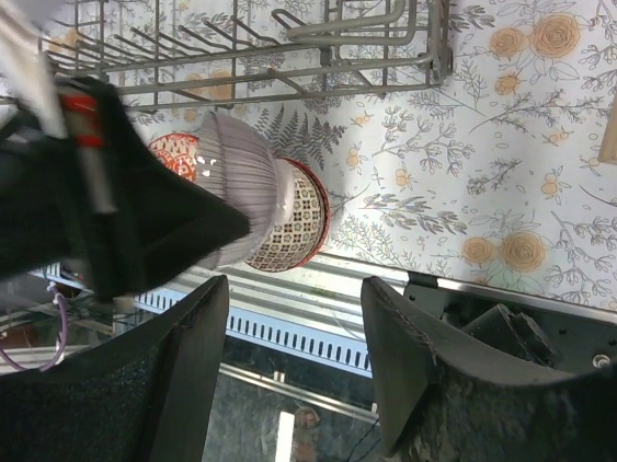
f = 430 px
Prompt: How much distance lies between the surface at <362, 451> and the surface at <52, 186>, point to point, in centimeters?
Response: 46.8 cm.

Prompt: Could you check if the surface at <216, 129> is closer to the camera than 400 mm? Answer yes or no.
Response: Yes.

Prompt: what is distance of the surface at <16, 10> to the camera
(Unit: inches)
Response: 5.5 in.

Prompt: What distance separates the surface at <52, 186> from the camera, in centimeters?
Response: 16.8 cm.

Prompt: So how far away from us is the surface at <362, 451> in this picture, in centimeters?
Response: 50.8 cm.

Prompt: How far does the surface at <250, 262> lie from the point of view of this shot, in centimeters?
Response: 44.2 cm.

